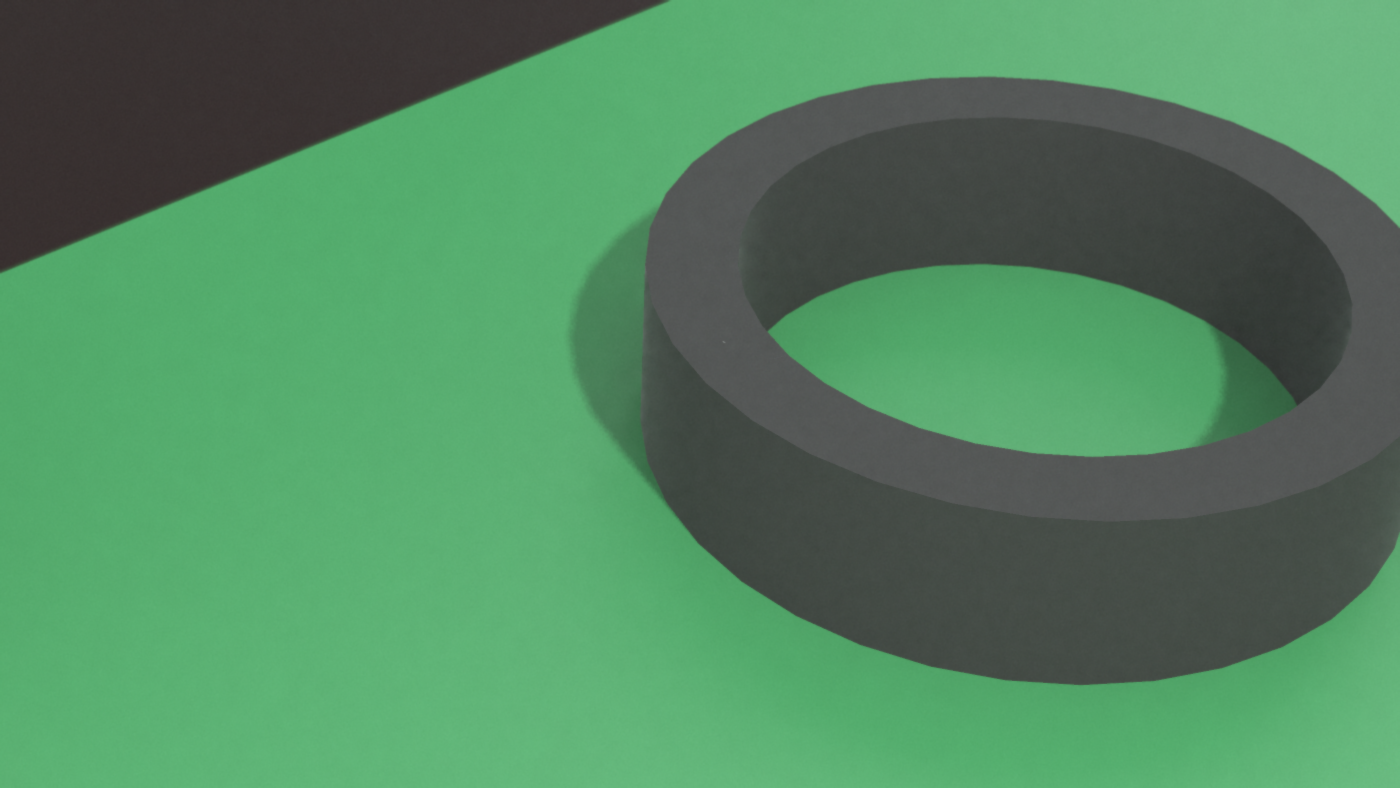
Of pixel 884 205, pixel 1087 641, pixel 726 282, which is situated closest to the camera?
pixel 1087 641

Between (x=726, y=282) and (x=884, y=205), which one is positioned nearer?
(x=726, y=282)

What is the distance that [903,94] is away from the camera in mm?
341

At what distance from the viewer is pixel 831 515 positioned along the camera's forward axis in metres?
0.277

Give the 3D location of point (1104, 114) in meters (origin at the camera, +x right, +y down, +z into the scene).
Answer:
(0.056, -0.038, 0.339)

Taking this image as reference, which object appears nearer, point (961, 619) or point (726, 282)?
point (961, 619)

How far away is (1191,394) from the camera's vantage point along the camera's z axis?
32.7 cm

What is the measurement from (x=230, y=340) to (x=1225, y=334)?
13.6cm

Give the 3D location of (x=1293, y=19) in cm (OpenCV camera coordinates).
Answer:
(10.0, -6.3, 41.6)

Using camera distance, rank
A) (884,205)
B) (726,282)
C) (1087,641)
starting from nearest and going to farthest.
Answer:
1. (1087,641)
2. (726,282)
3. (884,205)

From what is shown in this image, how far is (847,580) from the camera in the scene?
28.0cm

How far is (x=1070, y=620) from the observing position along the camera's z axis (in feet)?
0.902

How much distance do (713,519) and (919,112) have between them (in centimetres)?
7.5

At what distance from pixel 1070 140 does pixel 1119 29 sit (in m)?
0.080

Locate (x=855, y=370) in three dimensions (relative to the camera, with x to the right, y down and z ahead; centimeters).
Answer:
(2.1, -0.3, 32.9)

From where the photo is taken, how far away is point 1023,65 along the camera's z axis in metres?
0.400

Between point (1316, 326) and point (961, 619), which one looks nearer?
point (961, 619)

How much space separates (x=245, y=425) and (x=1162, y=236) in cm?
12.7

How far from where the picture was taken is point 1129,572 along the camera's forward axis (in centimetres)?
27.1

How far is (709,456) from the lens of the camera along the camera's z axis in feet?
0.948

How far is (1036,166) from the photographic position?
34.1 centimetres

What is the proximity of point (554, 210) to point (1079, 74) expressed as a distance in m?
0.095
